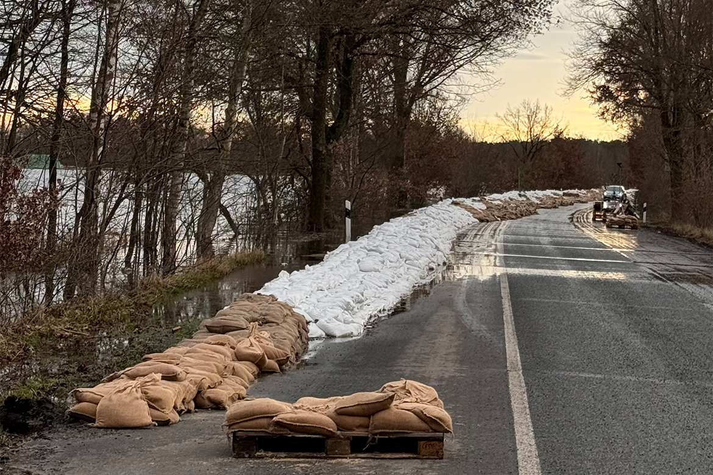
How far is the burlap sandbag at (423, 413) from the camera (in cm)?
524.2
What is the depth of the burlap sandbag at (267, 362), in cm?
780.5
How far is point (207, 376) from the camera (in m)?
6.684
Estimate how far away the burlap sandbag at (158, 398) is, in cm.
605.7
